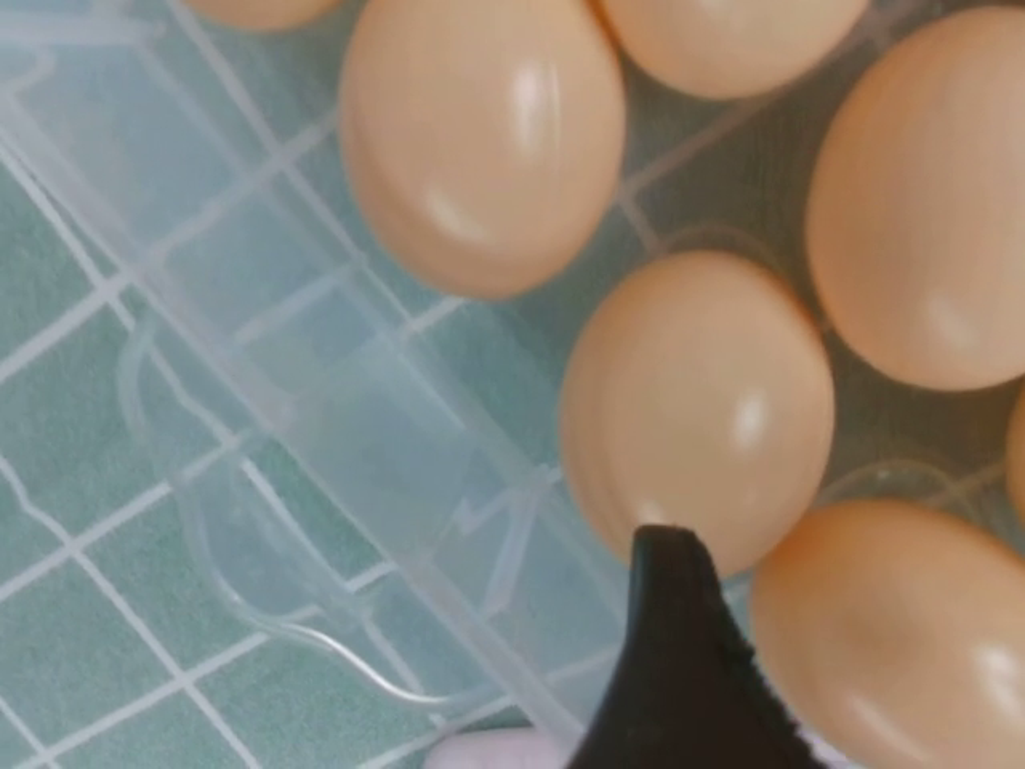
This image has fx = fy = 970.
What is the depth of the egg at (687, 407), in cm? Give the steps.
Physical size ≈ 4.0 cm
Edge pixels: (565, 385), (831, 434)
Size in pixels = √((831 − 565)² + (434 − 385)²) = 270 px
Distance from the camera = focal length × physical size ÷ size in pixels = 970 × 4.0 ÷ 270 = 14.4 cm
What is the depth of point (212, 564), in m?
0.210
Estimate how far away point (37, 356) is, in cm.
20.0
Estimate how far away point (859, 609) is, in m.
0.146
